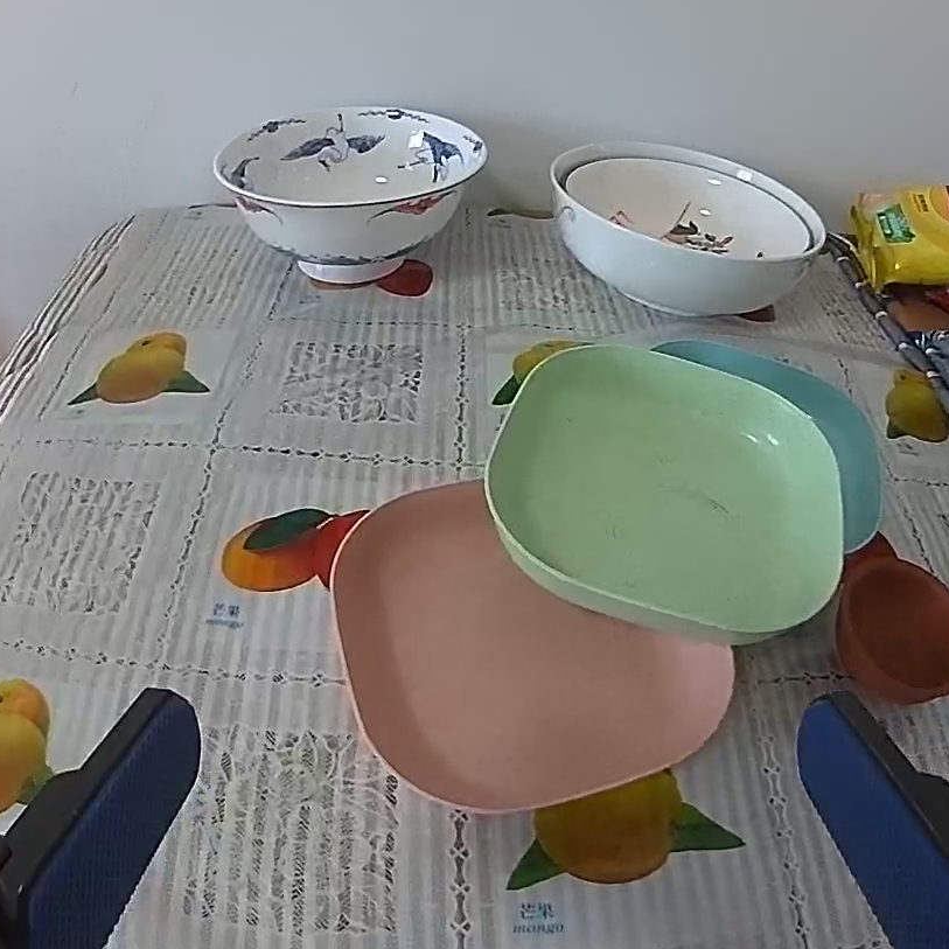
Compared to the teal square plate at <834, 411>, is the pale green square plate at <664, 493> more to the left or to the right in this photo? Left.
Assuming the flat pink square plate at <530, 674> stays put, should the teal square plate at <834, 411> be carried down or up in the picture to reach it? Down.
Which horizontal direction does the teal square plate at <834, 411> take toward the flat pink square plate at <530, 674> in this image, right or left? Left.
Relative to the photo, should the teal square plate at <834, 411> be pushed down or up so it arrives at the small brown clay dish at <904, 627>? Down.
